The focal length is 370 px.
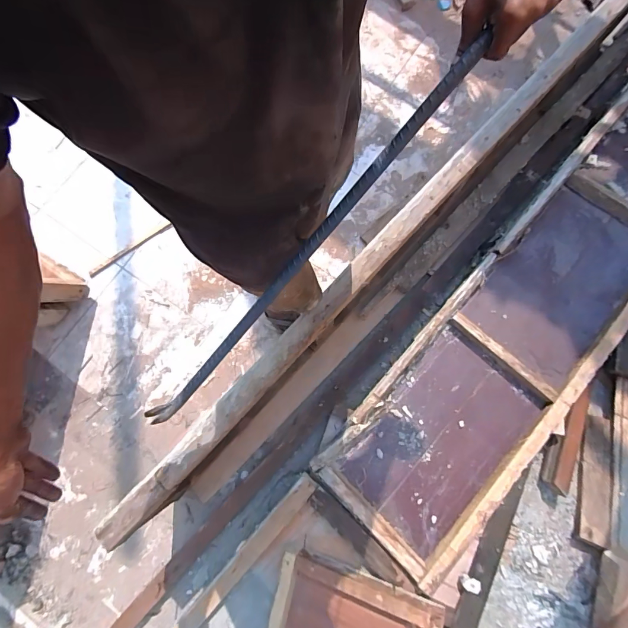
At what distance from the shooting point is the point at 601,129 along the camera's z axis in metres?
1.198

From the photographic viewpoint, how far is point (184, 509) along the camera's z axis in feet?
3.871

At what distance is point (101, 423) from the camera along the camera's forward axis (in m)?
1.197

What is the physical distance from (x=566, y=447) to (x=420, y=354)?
17.93 inches

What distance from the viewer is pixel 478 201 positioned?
4.171ft

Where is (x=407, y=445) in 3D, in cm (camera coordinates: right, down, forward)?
(25.8, 35.7, 110.9)

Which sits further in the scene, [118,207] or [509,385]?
[118,207]

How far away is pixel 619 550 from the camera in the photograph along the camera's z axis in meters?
1.017

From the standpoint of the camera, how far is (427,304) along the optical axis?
1.299 metres

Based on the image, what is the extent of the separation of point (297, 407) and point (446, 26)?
163.7 cm

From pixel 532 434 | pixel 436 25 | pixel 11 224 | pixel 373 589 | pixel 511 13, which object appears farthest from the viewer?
pixel 436 25

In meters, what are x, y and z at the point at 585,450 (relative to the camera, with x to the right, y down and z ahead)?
(0.788, 0.384, 1.174)

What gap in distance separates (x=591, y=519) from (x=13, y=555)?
1.577 m

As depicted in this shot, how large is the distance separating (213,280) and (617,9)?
4.627 ft

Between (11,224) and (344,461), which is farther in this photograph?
(344,461)

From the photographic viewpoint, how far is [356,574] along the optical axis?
1005 mm

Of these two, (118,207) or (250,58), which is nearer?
(250,58)

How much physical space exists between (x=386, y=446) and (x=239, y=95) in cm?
104.1

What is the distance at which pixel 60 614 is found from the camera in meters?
1.093

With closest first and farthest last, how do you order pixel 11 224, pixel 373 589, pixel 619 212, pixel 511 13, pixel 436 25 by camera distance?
pixel 11 224 → pixel 511 13 → pixel 373 589 → pixel 619 212 → pixel 436 25

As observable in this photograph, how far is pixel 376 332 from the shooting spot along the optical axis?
129.0cm

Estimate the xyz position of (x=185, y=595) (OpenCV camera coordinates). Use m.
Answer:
(-0.371, 0.788, 1.145)

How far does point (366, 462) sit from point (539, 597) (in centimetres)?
53.4
